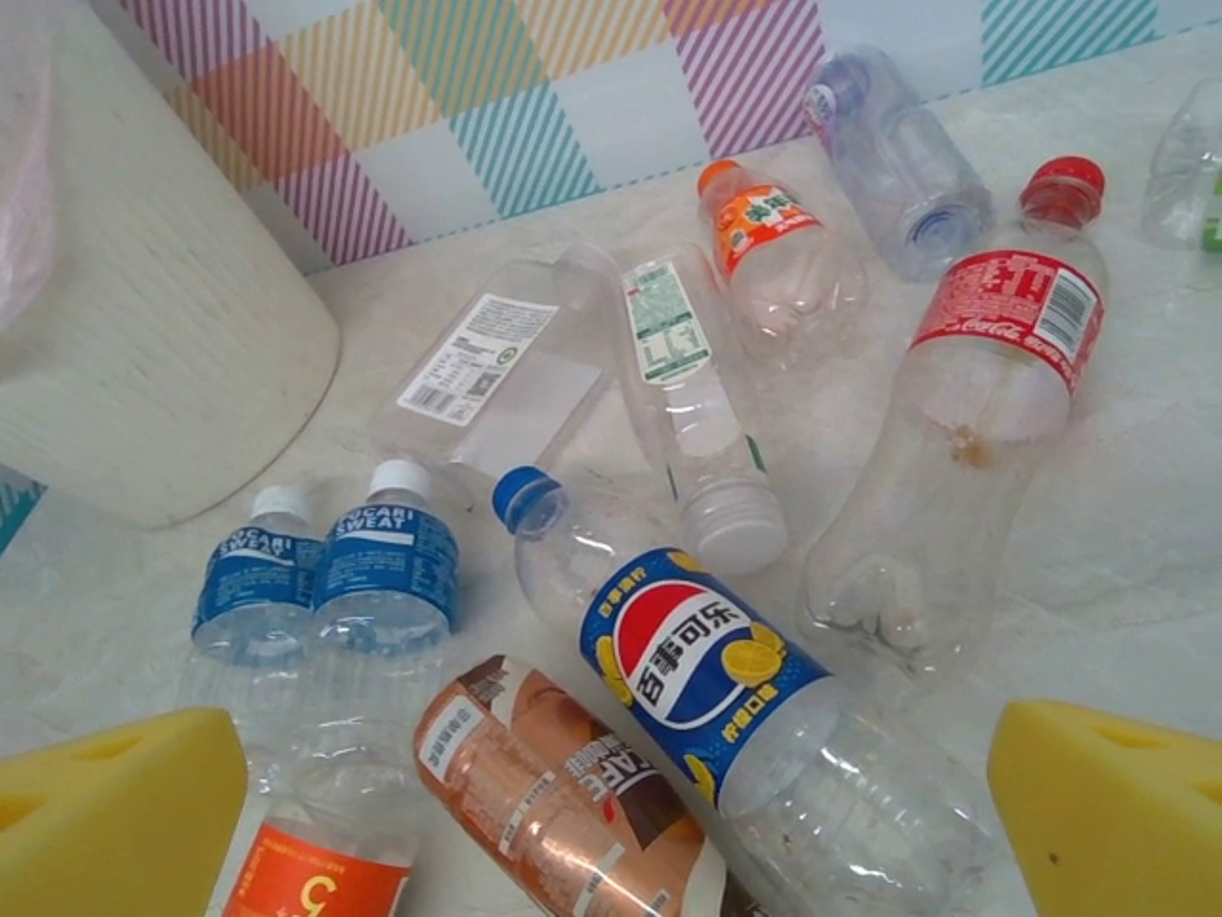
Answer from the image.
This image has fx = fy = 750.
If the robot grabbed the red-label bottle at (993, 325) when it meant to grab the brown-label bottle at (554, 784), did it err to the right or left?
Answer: right
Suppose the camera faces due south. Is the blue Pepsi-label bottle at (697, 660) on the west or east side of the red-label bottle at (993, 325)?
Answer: east
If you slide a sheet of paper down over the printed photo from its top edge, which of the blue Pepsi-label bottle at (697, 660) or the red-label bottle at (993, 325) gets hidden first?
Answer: the red-label bottle
